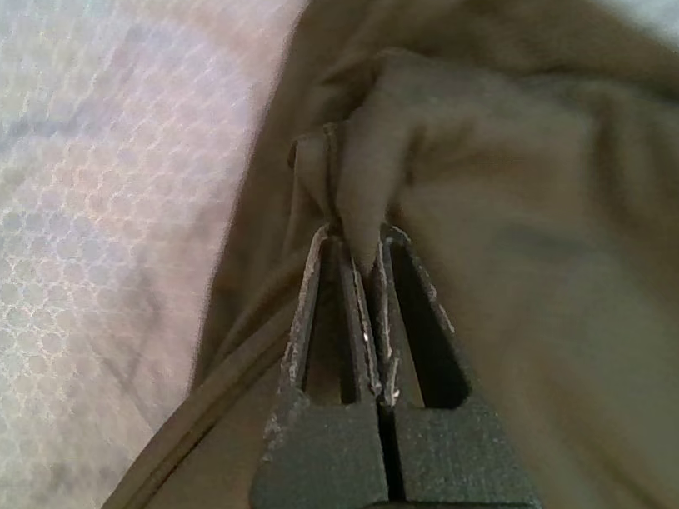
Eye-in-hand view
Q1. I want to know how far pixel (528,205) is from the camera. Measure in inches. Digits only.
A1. 6

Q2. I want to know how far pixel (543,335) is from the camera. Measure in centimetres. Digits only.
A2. 15

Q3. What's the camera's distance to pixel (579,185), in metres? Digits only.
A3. 0.15

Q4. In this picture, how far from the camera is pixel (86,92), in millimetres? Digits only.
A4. 165

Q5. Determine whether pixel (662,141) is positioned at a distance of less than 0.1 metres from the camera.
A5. no

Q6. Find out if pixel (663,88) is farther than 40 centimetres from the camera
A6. no

